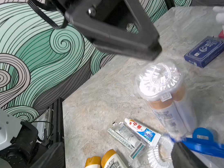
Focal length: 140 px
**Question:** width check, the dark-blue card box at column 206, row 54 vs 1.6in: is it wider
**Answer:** yes

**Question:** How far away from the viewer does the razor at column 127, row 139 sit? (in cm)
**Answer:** roughly 33cm

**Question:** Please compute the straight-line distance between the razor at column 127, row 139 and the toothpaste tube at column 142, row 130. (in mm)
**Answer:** roughly 42mm

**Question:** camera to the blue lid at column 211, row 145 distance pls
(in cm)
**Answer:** roughly 23cm

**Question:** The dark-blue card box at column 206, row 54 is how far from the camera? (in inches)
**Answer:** roughly 15in

